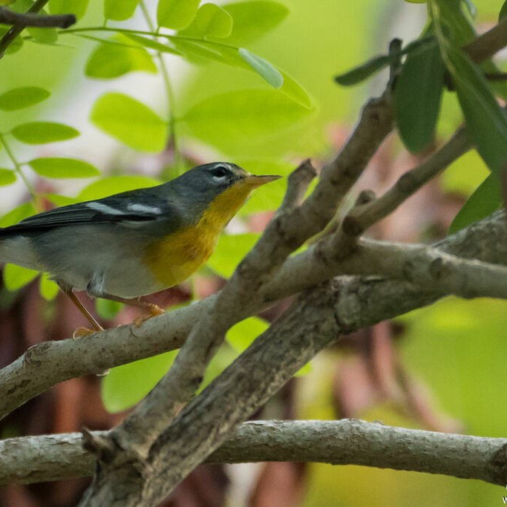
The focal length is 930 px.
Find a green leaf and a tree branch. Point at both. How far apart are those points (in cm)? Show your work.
Green leaf: at (243, 116), depth ≈ 28.3 cm
Tree branch: at (277, 446), depth ≈ 25.9 cm
Offset across the image ≈ 9.6 cm
Depth offset = 28.3 − 25.9 = 2.4 cm
Total distance = √(offset across the image² + depth offset²) = √(9.6² + 2.4²) = 9.9 cm
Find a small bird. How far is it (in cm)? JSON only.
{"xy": [119, 238], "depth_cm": 32.1}
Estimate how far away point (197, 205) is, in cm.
33.3
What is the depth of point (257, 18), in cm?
26.4
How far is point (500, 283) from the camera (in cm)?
17.1
